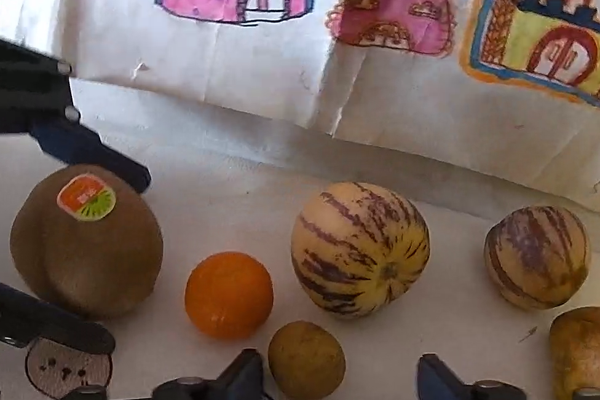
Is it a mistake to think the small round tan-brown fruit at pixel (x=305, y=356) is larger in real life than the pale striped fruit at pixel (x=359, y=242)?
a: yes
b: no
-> a
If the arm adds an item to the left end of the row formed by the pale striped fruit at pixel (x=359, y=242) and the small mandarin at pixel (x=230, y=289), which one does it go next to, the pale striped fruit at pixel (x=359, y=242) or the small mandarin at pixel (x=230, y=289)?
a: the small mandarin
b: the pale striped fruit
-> a
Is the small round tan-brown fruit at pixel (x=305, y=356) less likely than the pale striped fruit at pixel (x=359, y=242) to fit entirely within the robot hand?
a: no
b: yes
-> a
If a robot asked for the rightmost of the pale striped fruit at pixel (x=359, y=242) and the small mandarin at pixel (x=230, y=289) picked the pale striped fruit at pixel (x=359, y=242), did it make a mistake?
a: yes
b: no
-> b
